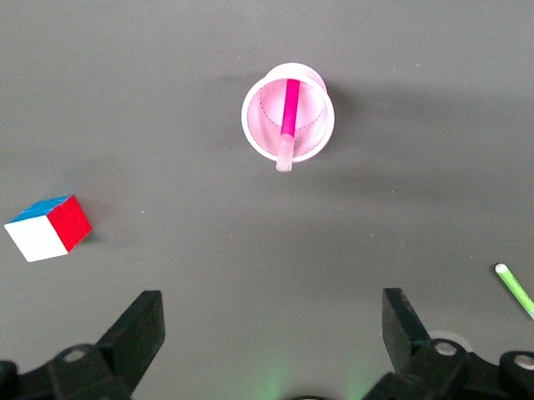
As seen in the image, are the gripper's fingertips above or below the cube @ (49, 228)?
below
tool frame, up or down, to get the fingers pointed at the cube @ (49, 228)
down
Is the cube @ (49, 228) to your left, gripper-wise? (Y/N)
Y
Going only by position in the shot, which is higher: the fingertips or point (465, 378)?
the fingertips
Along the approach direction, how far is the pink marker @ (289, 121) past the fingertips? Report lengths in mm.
241
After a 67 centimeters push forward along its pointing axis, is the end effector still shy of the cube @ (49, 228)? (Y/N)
N
